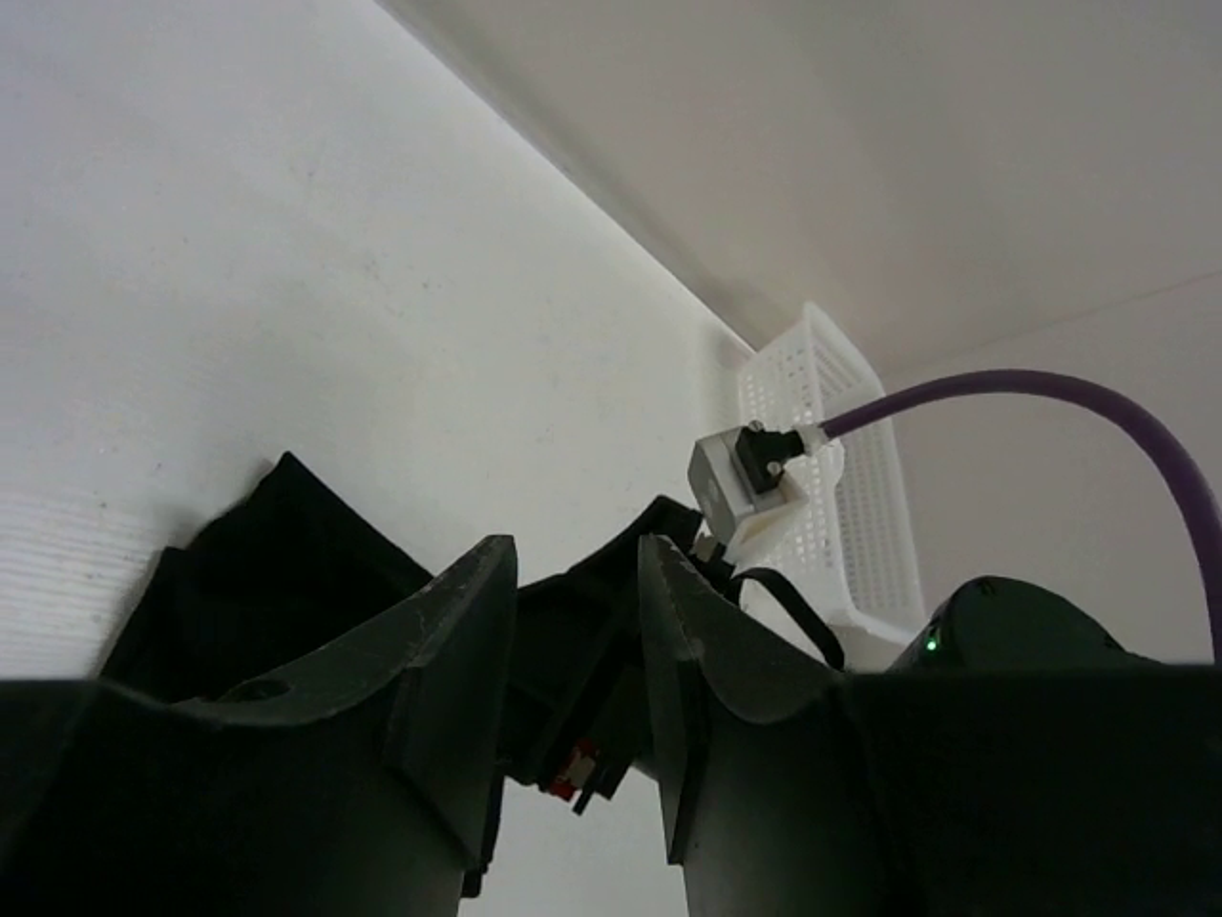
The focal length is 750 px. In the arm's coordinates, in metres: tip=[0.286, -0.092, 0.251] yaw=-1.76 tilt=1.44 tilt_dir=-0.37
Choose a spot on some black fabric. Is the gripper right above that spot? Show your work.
Black fabric: pixel (291, 568)
Going straight down, the gripper lands at: (84, 685)
Offset right in the picture ≈ 0.070 m
Offset up in the picture ≈ 0.065 m
Picture right, in the arm's axes = (cos(yaw), sin(yaw)) = (cos(-1.76), sin(-1.76)) = (-0.188, -0.982)
Picture up, in the arm's axes = (-sin(yaw), cos(yaw)) = (0.982, -0.188)
Move = offset right × picture right + offset up × picture up = 0.070 × (-0.188, -0.982) + 0.065 × (0.982, -0.188) = (0.051, -0.081) m
Target = tip + move = (0.286, -0.092) + (0.051, -0.081) = (0.337, -0.173) m
Length of the move = √(0.051² + (-0.081)²) = 0.096 m
Lined up (within 0.02 m)? 0.096 ≥ 0.02, so no
